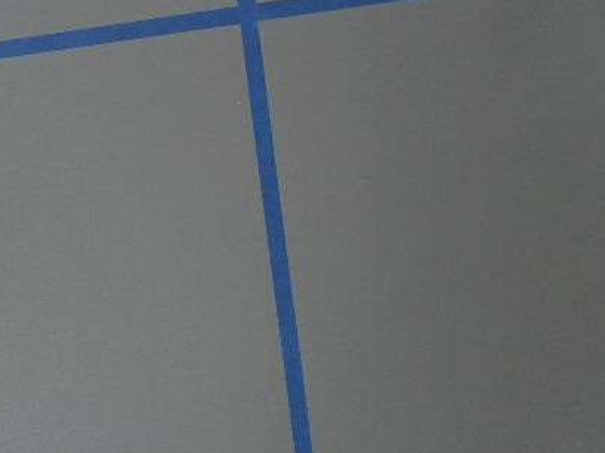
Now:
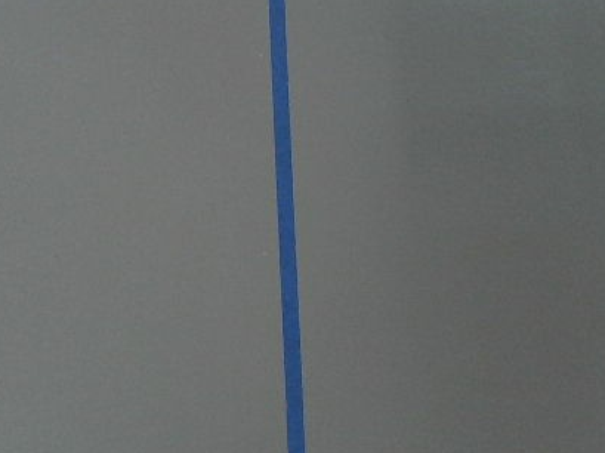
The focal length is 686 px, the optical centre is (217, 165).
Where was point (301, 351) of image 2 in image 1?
[308, 407]
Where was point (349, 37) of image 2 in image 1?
[335, 69]
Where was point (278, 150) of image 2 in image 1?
[267, 202]
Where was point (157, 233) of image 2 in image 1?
[150, 300]
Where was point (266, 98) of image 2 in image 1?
[249, 148]
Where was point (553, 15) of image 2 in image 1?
[577, 10]
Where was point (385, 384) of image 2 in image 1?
[399, 434]
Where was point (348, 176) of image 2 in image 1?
[345, 223]
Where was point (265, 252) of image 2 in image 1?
[262, 310]
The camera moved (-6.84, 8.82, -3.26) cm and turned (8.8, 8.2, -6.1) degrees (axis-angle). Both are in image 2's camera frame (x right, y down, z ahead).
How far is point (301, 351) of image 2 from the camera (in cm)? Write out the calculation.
Match in image 1: (308, 407)
Lens distortion: small
Corrected for the turn = (308, 407) rotated by (-8.8, -8.2, 6.1) degrees = (178, 535)
Disparity in y = 535 − 351 = 184 px
Pixels from centre = 535 − 165 = 370 px
Depth = (focal length × move down − pixels from centre × move ahead) / disparity = (686 × 8.82 − 370 × (-3.26)) / 184 = (6050.52 − (-1206.2)) / 184 = 7256.72 / 184 = 39.4 cm
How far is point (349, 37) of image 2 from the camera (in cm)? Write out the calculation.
Match in image 1: (335, 69)
Lens distortion: small
Corrected for the turn = (335, 69) rotated by (-8.8, -8.2, 6.1) degrees = (239, 183)
Disparity in y = 183 − 37 = 146 px
Pixels from centre = 183 − 165 = 18 px
Depth = (focal length × move down − pixels from centre × move ahead) / disparity = (686 × 8.82 − 18 × (-3.26)) / 146 = (6050.52 − (-58.68)) / 146 = 6109.2 / 146 = 41.8 cm
